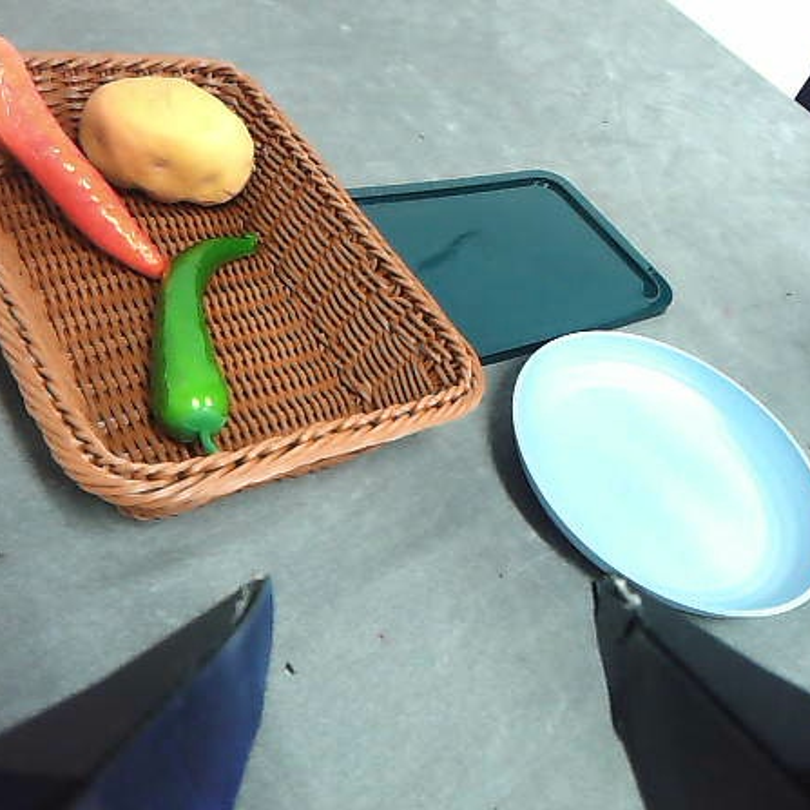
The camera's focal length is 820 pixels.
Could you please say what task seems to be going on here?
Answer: A gripper seems to be getting ready to move pieces of produce between a container and a plate.
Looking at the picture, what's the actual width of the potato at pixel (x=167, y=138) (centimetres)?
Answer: around 6.5 centimeters
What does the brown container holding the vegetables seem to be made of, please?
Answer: It seems to be made of woven wicker or a wicker-like material.
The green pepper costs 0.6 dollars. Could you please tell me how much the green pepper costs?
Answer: The green pepper costs 0.6 dollars.
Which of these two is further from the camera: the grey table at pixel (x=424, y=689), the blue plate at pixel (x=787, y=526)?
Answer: the blue plate
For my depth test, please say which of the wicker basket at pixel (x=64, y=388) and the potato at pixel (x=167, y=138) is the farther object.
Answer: the potato
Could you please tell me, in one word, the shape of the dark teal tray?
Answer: Rectangular
